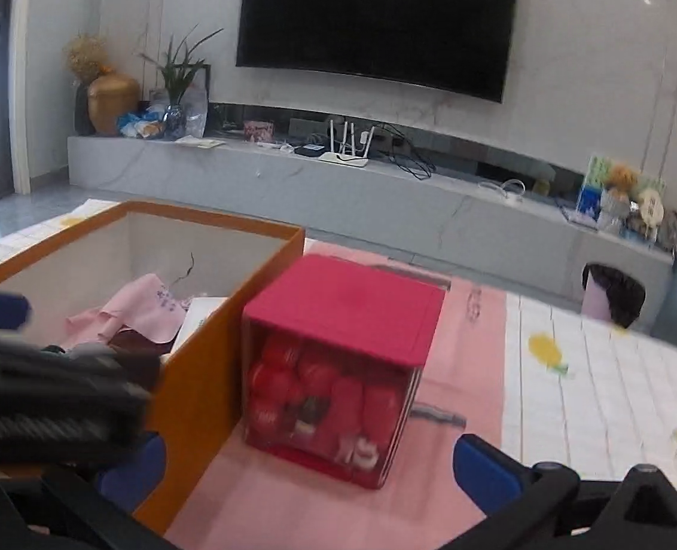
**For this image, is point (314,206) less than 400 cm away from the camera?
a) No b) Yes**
b) Yes

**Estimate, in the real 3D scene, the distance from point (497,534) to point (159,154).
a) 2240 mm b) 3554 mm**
a) 2240 mm

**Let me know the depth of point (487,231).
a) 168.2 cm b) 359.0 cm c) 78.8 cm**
a) 168.2 cm

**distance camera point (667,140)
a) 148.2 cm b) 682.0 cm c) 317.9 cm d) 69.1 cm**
a) 148.2 cm

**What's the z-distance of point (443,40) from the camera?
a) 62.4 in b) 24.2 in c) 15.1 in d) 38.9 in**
a) 62.4 in

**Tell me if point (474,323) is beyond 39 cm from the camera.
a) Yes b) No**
a) Yes

